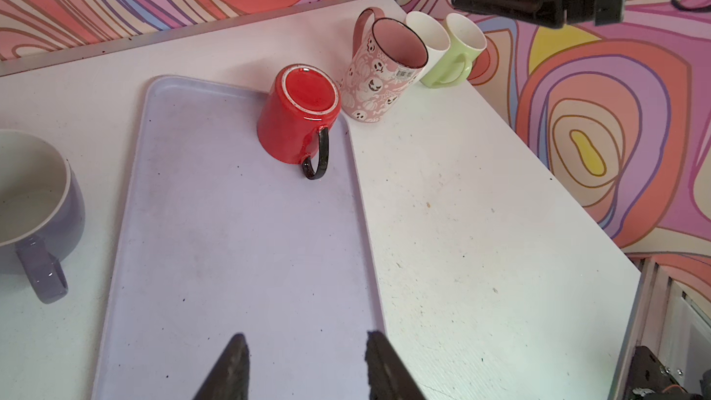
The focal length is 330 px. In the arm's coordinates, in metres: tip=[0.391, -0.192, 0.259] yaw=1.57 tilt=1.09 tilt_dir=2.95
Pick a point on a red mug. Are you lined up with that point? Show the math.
Red mug: at (296, 117)
Going straight down, the gripper lands at: (210, 389)
Offset right in the picture ~ 0.047 m
Offset up in the picture ~ 0.232 m
Picture right, in the arm's axes = (cos(yaw), sin(yaw)) = (cos(1.57), sin(1.57)) = (0.001, 1.000)
Picture up, in the arm's axes = (-sin(yaw), cos(yaw)) = (-1.000, 0.001)
Move = offset right * picture right + offset up * picture up = 0.047 * (0.001, 1.000) + 0.232 * (-1.000, 0.001) = (-0.232, 0.047) m
Target = tip + move = (0.391, -0.192) + (-0.232, 0.047) = (0.159, -0.145) m
Distance to move = sqrt((-0.232)**2 + 0.047**2) = 0.237 m
Lined up (within 0.02 m)? 0.237 >= 0.02, so no
